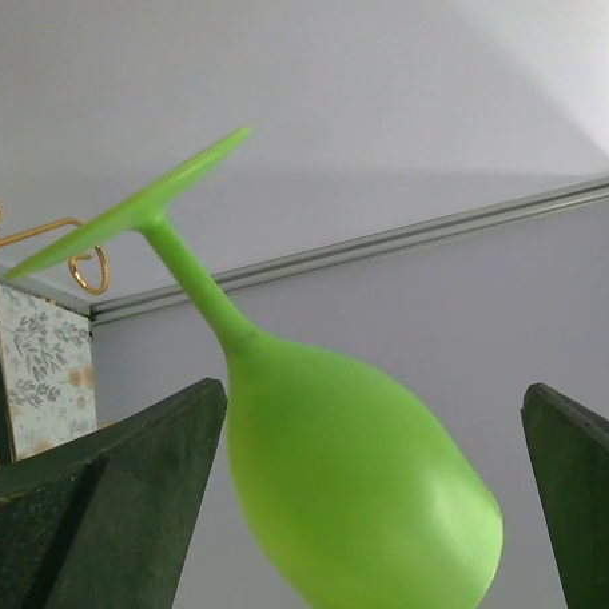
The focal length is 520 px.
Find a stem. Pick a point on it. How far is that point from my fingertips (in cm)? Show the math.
Where the fingertips would meet: at (366, 392), depth ≈ 14.9 cm
Stem: at (214, 306), depth ≈ 16.2 cm
Forward = object depth - fingertip depth = 16.2 - 14.9 = 1.3 cm
Right of the fingertips ≈ -4.8 cm
Down from the fingertips ≈ -2.5 cm
Distance = √(forward² + right² + down²) = √(1.3² + (-4.8)² + (-2.5)²) = 5.6 cm
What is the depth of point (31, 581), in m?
0.07
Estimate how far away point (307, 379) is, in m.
0.17
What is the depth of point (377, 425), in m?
0.17
